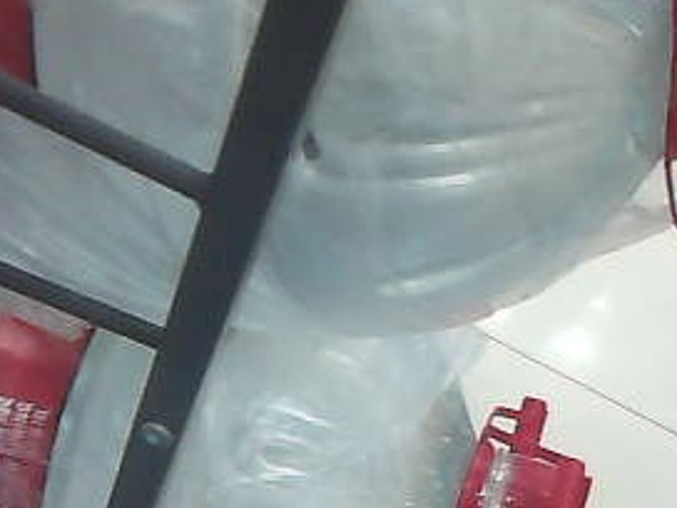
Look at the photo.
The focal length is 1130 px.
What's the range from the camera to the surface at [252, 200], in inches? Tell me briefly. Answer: The camera is separated from the surface at [252, 200] by 14.0 inches.
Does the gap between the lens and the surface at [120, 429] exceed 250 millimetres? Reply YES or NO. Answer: YES
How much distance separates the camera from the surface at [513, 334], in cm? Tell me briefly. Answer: The camera is separated from the surface at [513, 334] by 112.1 centimetres.
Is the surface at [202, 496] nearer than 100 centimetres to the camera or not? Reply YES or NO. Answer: YES
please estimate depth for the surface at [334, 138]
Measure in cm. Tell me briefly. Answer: In this image, the depth of the surface at [334, 138] is roughly 40.0 centimetres.
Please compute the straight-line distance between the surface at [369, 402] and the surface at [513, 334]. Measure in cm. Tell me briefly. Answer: Between the surface at [369, 402] and the surface at [513, 334], the distance is 51.3 centimetres.
